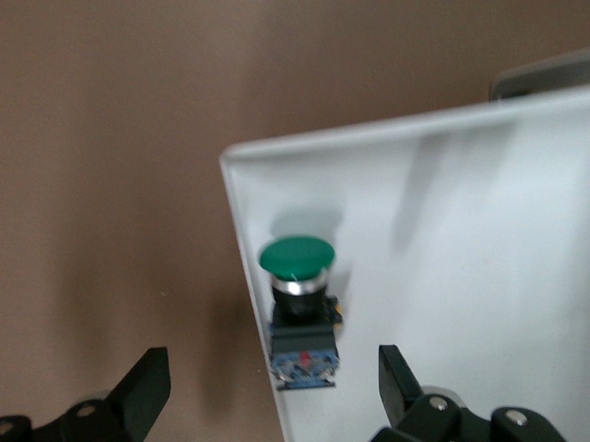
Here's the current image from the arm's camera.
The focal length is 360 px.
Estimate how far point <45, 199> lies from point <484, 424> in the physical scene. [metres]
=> 0.307 metres
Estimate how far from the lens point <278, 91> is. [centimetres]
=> 25.0 centimetres
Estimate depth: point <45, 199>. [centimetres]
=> 27.0 centimetres
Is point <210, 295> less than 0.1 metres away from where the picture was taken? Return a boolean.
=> false
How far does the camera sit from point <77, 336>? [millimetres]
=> 304 millimetres
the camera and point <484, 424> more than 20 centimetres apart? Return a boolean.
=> false
